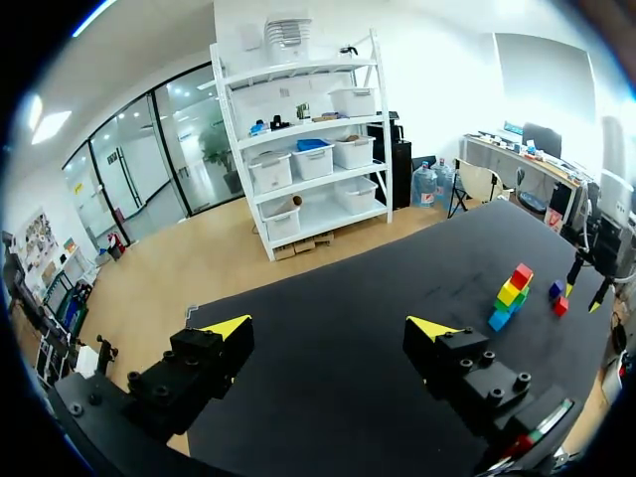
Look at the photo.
the surface at (397, 174) distance to camera = 181.1 centimeters
range the surface at (226, 381) to the surface at (405, 305) = 36.2 centimeters
distance camera to the surface at (226, 381) = 6.8 centimeters
direct distance the surface at (456, 301)–the surface at (361, 90) = 143.2 centimeters
camera range to the surface at (456, 301) = 34.9 centimeters
greater camera distance (the surface at (361, 90), the surface at (405, 305)) = The surface at (361, 90)
measured depth of the surface at (321, 239) = 173.4 centimeters
